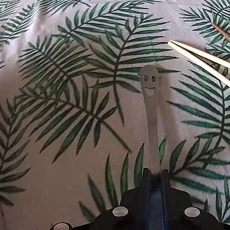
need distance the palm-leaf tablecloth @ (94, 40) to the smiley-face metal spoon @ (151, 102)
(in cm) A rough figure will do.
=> 10cm
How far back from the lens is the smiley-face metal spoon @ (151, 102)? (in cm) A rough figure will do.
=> 16cm
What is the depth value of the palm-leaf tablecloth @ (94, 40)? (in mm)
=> 199mm
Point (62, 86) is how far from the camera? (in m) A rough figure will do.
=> 0.17m
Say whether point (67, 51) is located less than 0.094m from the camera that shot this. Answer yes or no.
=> no
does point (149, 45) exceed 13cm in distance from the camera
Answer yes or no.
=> yes
